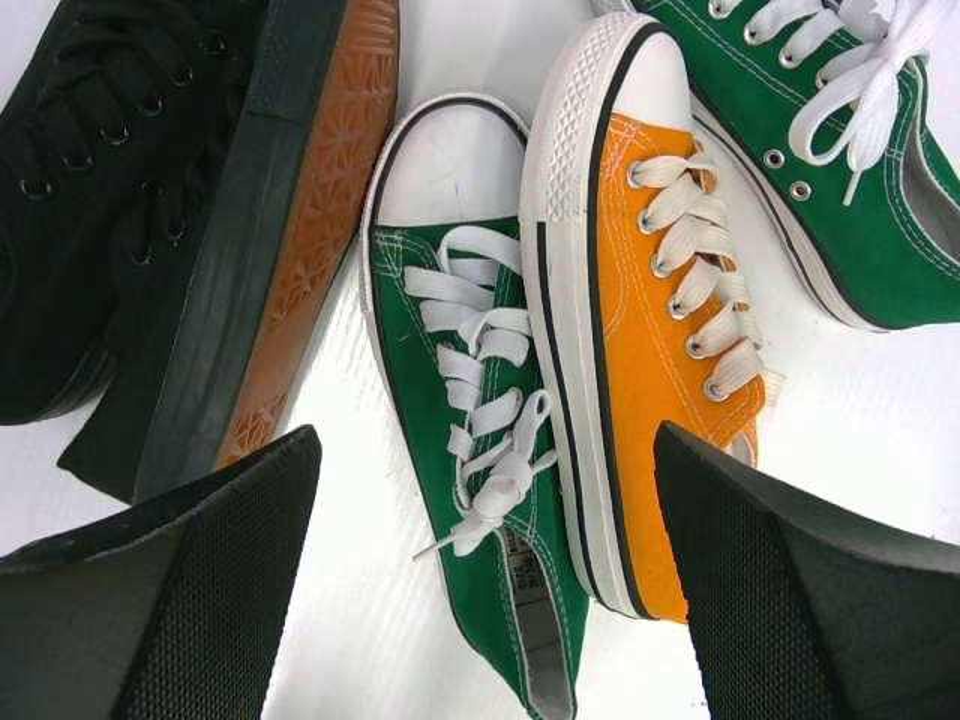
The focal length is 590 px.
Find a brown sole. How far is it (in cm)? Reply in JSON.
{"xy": [357, 101], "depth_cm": 20.7}
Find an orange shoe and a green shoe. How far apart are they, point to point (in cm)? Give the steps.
Orange shoe: pixel (645, 326), depth: about 21.8 cm
Green shoe: pixel (444, 306), depth: about 22.9 cm
Gap in the image plane: about 7.5 cm
Depth gap = 22.9 - 21.8 = 1.1 cm
Distance = sqrt(gap in the image plane^2 + depth gap^2) = sqrt(7.5^2 + 1.1^2) = 7.6 cm
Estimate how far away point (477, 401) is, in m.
0.224
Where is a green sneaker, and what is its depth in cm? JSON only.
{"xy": [777, 68], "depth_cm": 23.3}
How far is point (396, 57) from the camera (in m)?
0.249
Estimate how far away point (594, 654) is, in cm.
30.2
